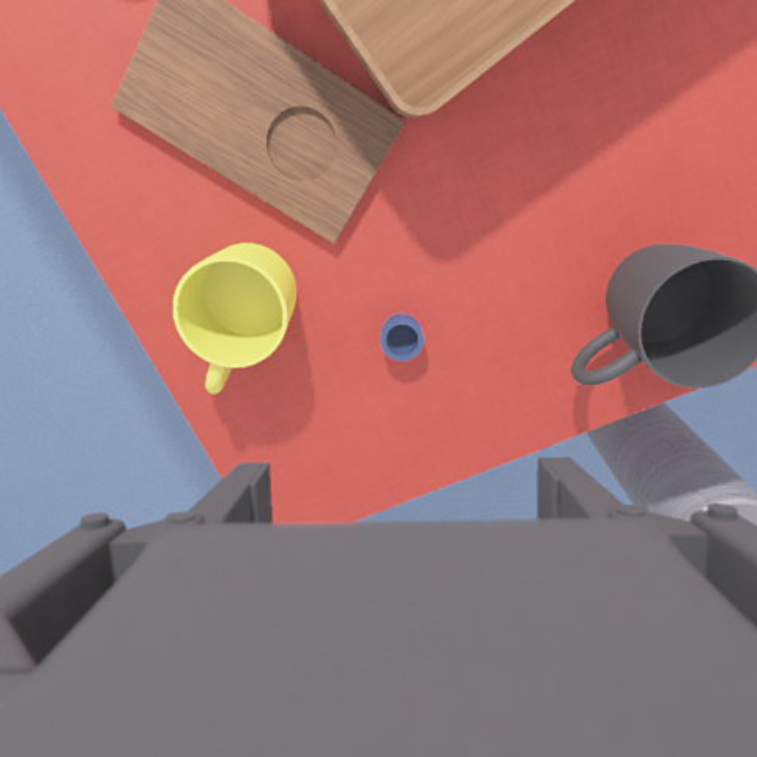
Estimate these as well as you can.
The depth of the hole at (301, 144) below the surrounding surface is 0.5 centimeters.
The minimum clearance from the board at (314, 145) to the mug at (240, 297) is 2.8 centimeters.
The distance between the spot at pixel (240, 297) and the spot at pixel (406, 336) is 12.2 centimeters.
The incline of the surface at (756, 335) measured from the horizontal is 89°.
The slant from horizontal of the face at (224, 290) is 0°.
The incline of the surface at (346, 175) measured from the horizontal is 0°.
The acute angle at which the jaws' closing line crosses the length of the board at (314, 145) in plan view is 33°.
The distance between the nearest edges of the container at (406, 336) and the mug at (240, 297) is 6.4 centimeters.
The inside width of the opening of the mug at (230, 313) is 6.7 centimeters.
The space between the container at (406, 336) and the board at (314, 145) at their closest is 6.6 centimeters.
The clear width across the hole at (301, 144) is 4.6 centimeters.
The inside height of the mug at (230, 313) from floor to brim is 5.7 centimeters.
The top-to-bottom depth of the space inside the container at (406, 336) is 1.7 centimeters.
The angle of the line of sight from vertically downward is 20°.
